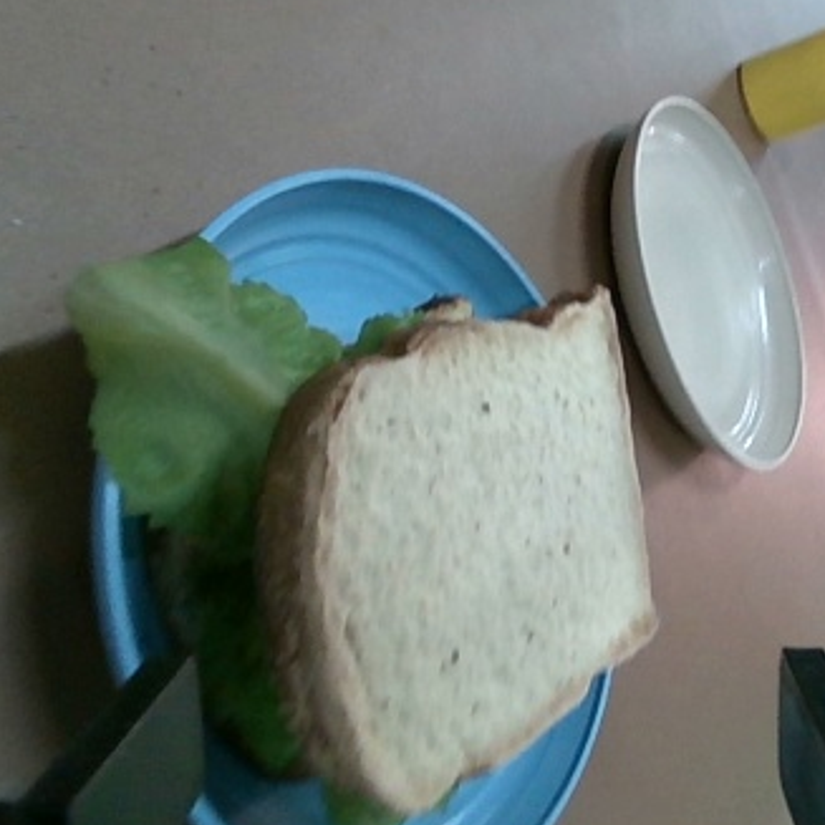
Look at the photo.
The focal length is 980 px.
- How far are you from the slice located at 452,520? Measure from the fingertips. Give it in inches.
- ~2.6 inches
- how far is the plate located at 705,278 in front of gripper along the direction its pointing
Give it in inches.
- ~15.5 inches
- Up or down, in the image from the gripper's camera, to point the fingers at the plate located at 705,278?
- up
